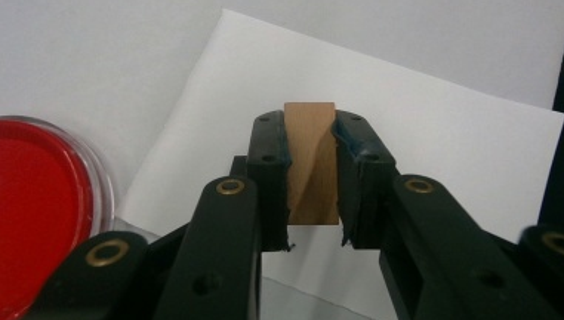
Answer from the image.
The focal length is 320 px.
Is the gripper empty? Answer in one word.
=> No
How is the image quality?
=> Fairly clear, slightly soft and grainy.
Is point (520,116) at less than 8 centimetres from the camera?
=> no
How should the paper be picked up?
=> Gently, by an edge or corner.
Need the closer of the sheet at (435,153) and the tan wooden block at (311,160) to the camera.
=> the tan wooden block
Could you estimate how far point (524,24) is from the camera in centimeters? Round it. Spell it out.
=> fourteen centimetres
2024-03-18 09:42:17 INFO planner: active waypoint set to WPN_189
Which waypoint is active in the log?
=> The active waypoint is WPN_189.
